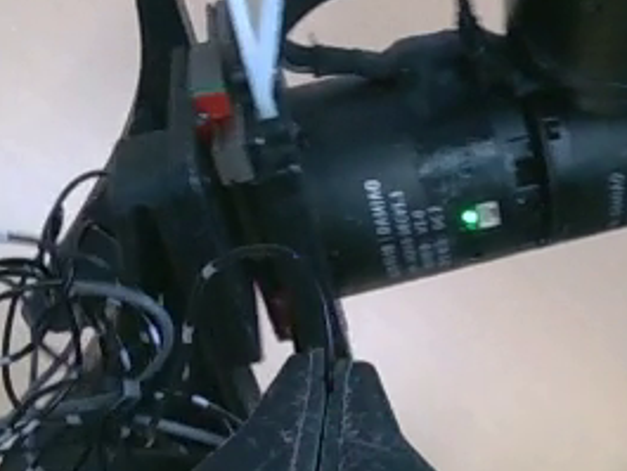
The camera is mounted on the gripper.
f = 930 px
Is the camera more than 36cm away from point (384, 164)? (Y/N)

N

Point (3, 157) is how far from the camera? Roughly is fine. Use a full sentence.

Looking through the camera, point (3, 157) is about 45cm away.

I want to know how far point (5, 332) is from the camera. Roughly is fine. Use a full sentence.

Measured from the camera, point (5, 332) is 40cm away.

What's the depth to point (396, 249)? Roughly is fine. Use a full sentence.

Looking through the camera, point (396, 249) is about 22cm away.

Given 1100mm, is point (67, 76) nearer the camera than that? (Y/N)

Y

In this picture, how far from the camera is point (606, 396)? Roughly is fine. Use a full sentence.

Point (606, 396) is at a depth of 57cm.

